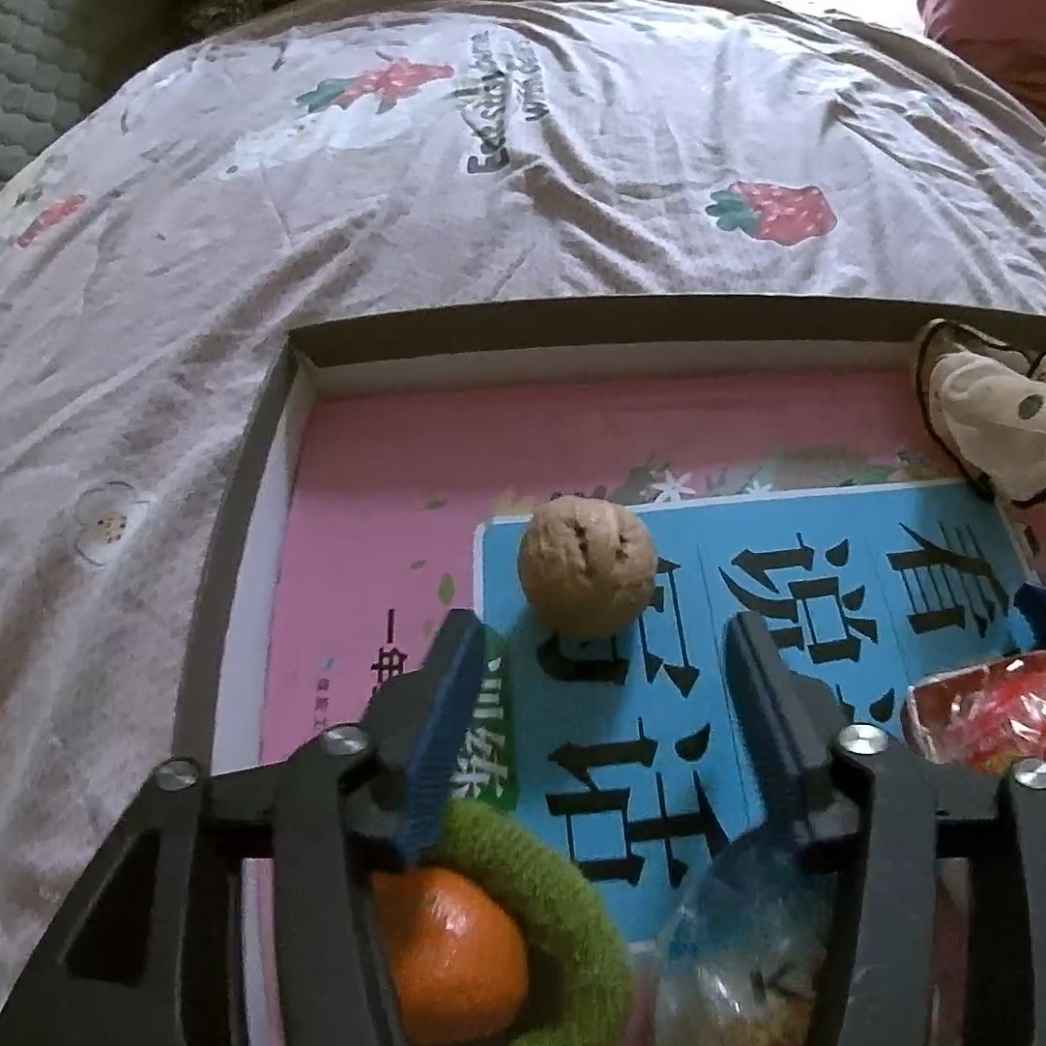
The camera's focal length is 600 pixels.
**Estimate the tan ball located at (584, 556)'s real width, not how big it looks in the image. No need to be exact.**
around 3 centimeters

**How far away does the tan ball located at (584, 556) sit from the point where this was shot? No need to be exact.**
around 13 centimeters

